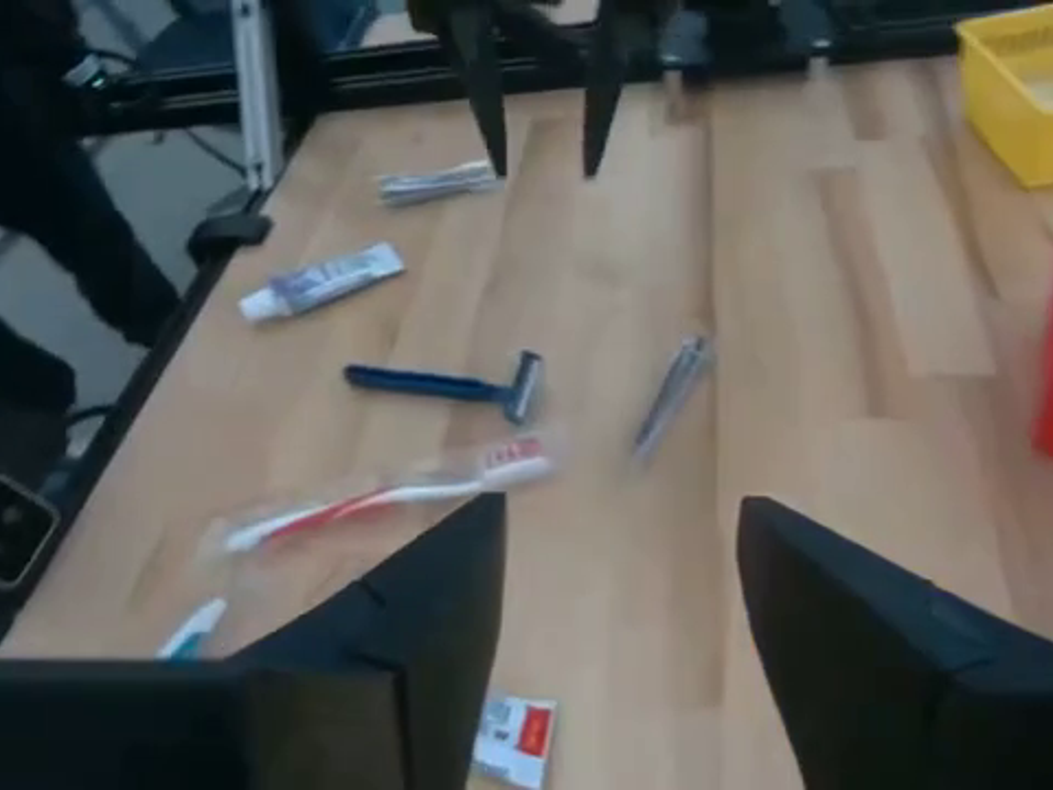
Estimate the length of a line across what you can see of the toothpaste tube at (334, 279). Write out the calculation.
Actual size ≈ 10.0 cm
Endpoints: (242, 309), (399, 259)
Size in the image = sqrt((399 - 242)^2 + (309 - 259)^2) = 165 px
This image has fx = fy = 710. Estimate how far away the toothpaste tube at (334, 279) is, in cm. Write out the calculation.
Depth = focal length * actual size / size in the image = 710 * 10.0 / 165 = 43.0 cm
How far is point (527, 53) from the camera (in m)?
0.572
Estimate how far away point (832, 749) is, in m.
0.076
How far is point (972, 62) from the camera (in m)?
0.425
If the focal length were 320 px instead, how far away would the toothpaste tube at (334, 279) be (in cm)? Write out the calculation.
Depth = focal length * actual size / size in the image = 320 * 10.0 / 165 = 19.4 cm
